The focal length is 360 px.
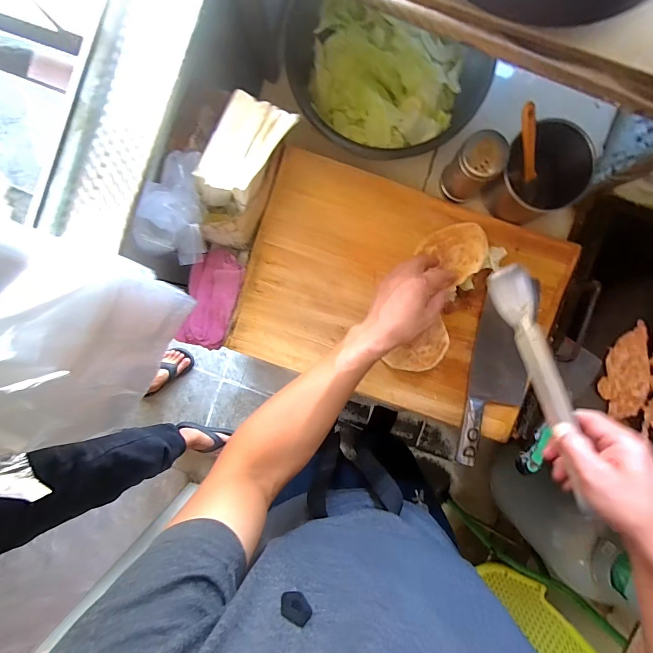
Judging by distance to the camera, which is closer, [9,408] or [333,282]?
[9,408]

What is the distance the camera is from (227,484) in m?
0.341

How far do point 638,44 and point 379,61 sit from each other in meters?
0.309

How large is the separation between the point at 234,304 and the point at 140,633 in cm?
43.9

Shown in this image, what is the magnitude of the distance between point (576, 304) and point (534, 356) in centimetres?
23.7

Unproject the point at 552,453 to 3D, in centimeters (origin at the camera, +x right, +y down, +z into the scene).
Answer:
(24.7, 13.9, 38.5)

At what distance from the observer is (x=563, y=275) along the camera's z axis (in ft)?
1.891

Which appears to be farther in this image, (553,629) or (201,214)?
(553,629)

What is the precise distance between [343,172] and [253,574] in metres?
0.543

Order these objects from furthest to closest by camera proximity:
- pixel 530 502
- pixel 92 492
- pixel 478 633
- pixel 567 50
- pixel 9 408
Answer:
pixel 530 502, pixel 92 492, pixel 567 50, pixel 478 633, pixel 9 408

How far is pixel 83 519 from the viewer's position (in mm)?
1676

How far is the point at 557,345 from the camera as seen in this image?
0.581m

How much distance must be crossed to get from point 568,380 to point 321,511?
44.3cm

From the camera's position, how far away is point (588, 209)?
59.6cm

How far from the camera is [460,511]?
1.359 metres

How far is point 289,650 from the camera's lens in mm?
205

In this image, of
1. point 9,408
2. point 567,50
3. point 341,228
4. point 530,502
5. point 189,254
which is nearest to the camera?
point 9,408

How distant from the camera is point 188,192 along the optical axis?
1.644ft

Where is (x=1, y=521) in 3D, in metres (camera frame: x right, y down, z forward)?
(-0.532, 0.319, 0.575)

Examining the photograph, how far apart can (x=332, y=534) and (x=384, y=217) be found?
45.7 centimetres

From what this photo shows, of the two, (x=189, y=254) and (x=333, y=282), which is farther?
(x=333, y=282)

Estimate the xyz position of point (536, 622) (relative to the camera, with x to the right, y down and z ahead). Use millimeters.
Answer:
(626, 880, 1023)

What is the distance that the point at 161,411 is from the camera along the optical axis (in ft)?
4.785
